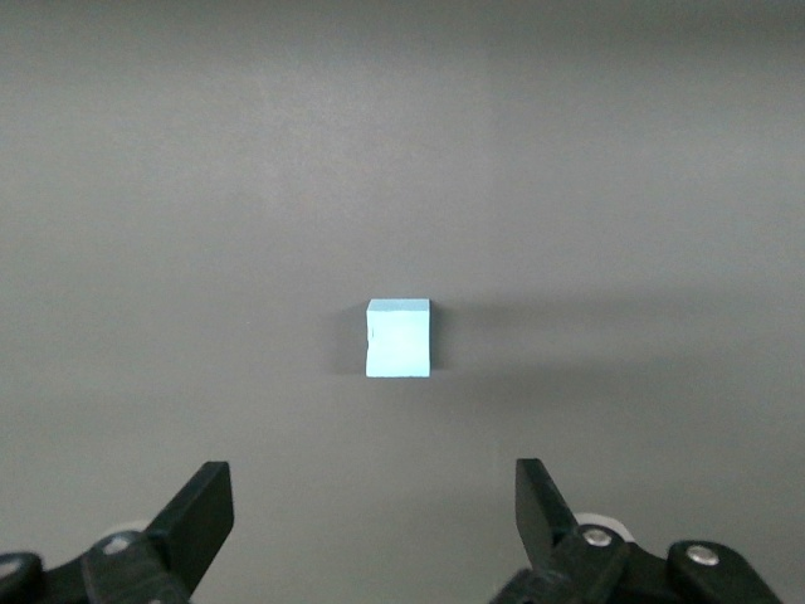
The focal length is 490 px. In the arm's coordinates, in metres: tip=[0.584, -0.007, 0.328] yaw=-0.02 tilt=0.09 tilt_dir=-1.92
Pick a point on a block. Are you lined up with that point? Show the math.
Block: at (398, 321)
Where the gripper would land: (403, 324)
Offset right in the image ~ -0.005 m
Offset up in the image ~ 0.002 m
Image right, in the arm's axes = (cos(yaw), sin(yaw)) = (cos(-0.02), sin(-0.02)) = (1.000, -0.020)
Image up, in the arm's axes = (-sin(yaw), cos(yaw)) = (0.020, 1.000)
Move = offset right * image right + offset up * image up = -0.005 * (1.000, -0.020) + 0.002 * (0.020, 1.000) = (-0.005, 0.002) m
Goal = tip + move = (0.584, -0.007) + (-0.005, 0.002) = (0.579, -0.005) m
Length of the move = sqrt((-0.005)**2 + 0.002**2) = 0.005 m
Lined up (within 0.02 m)? 0.005 < 0.02, so yes
